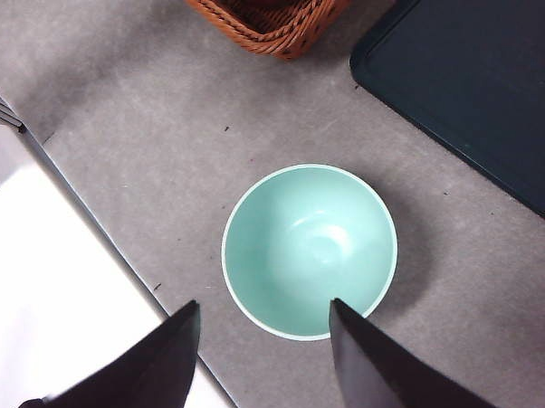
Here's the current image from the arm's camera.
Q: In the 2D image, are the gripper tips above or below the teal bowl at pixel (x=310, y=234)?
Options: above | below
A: below
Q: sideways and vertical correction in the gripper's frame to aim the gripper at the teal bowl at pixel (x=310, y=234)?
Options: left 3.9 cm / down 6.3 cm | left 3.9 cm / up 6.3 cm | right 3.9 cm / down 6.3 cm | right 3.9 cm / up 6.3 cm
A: right 3.9 cm / down 6.3 cm
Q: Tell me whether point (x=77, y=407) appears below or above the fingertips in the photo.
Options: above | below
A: below
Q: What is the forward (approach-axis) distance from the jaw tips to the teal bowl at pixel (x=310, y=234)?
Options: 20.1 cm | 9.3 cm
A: 20.1 cm
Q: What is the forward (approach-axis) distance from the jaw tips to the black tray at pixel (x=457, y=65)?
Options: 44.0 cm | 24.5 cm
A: 24.5 cm
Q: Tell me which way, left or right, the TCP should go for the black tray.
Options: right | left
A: right
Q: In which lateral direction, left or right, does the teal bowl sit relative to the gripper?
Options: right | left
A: right
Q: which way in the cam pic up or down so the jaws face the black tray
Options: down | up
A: up
